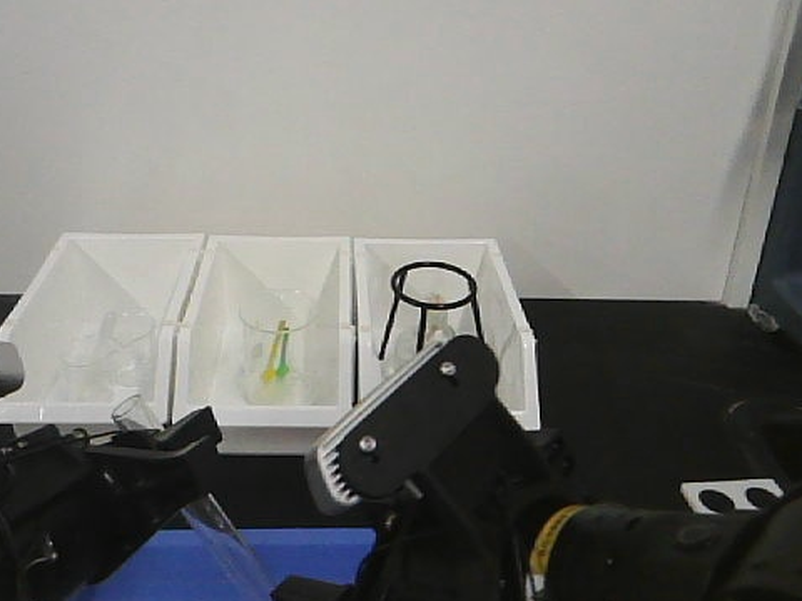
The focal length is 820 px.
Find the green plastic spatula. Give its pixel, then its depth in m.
(283, 369), 0.828 m
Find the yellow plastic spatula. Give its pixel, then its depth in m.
(271, 371), 0.824 m
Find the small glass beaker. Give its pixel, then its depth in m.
(97, 351), 0.879 m
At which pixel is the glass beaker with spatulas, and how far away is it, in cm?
(276, 353), 81.5 cm
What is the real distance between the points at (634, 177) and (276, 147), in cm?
40.4
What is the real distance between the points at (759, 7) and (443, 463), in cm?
75.7
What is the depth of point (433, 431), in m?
0.277
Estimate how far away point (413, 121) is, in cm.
90.0
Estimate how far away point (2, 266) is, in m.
0.989
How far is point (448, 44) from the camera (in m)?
0.862
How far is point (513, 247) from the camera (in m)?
0.957
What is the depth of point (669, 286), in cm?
98.8
